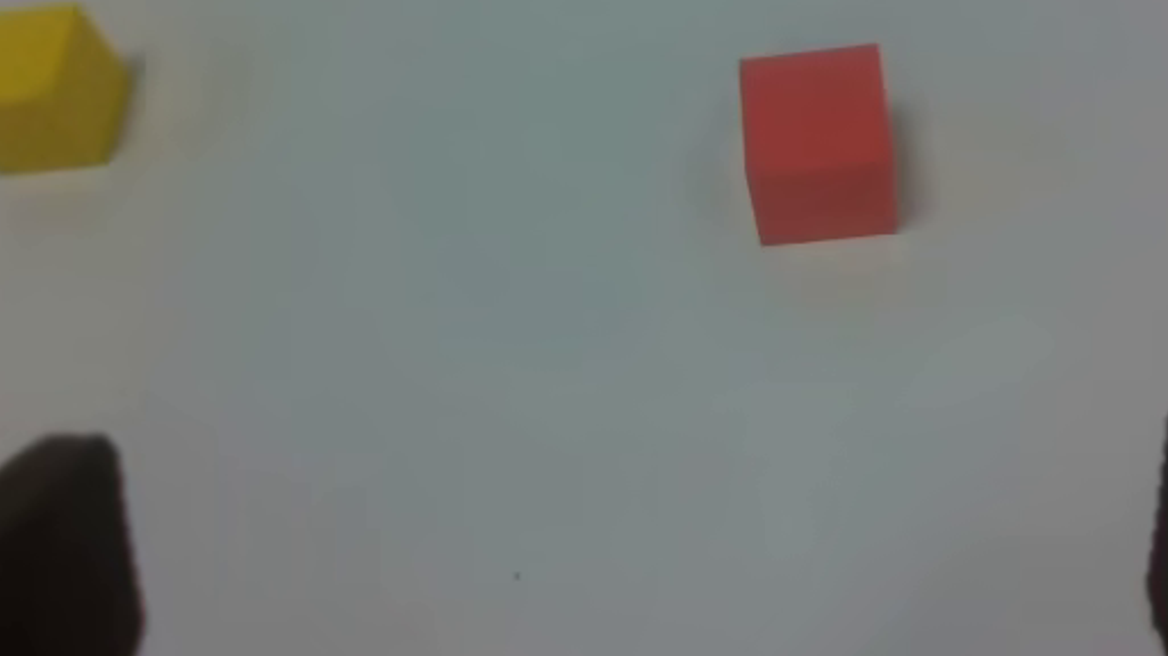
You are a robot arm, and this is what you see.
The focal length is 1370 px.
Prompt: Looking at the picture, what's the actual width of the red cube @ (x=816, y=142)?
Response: Roughly 1.4 inches.

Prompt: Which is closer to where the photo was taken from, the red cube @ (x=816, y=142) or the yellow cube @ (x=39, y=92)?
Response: The red cube is nearer.

